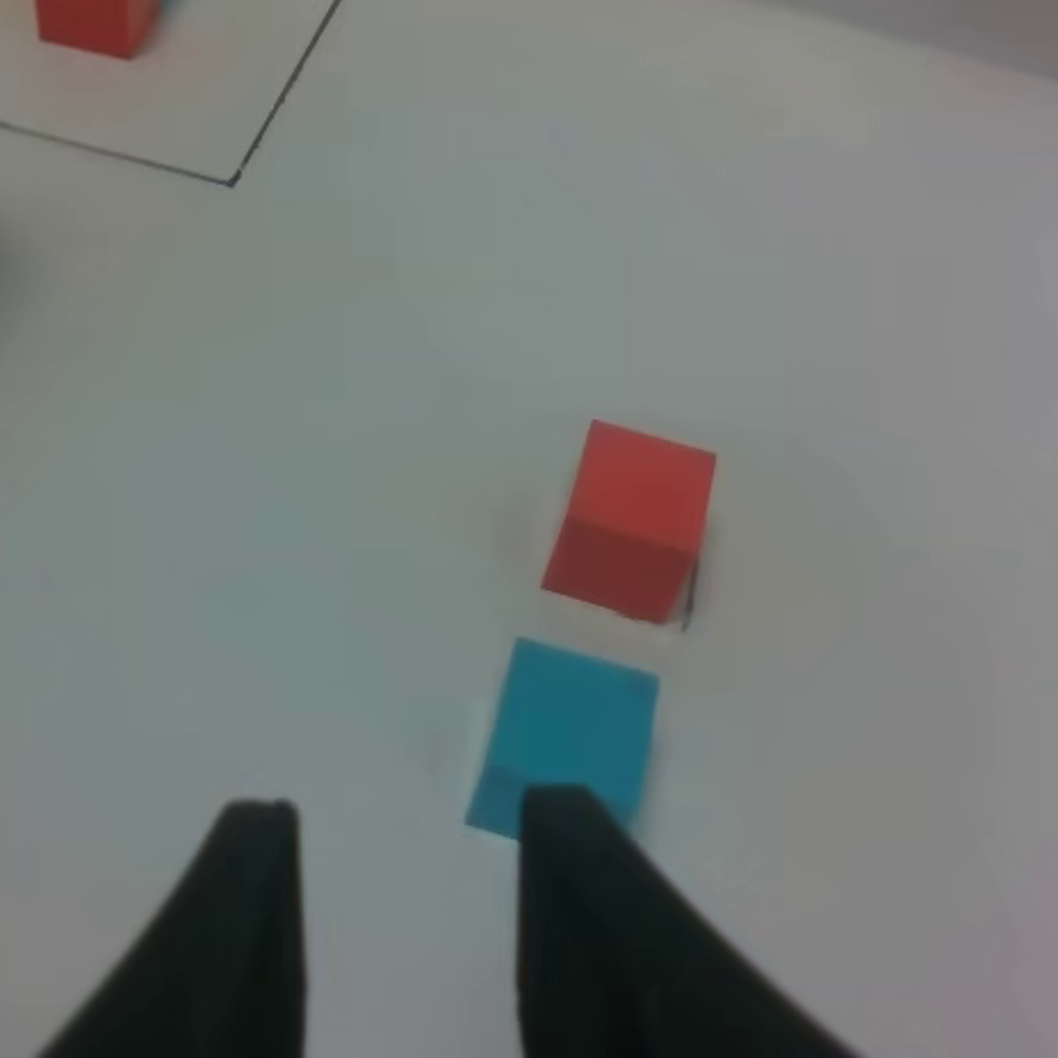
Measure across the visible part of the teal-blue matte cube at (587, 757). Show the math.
True size ≈ 4.1 cm
Edge pixels: (491, 731), (645, 773)
Size in the image = √((645 − 491)² + (773 − 731)²) = 160 px
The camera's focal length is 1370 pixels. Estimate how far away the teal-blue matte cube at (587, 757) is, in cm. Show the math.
Depth = focal length × true size / size in the image = 1370 × 4.1 / 160 = 35.1 cm
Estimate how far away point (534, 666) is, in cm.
37.4
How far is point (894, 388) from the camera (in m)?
0.50
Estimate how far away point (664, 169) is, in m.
0.57
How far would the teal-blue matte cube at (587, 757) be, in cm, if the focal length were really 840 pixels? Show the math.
Depth = focal length × true size / size in the image = 840 × 4.1 / 160 = 21.5 cm
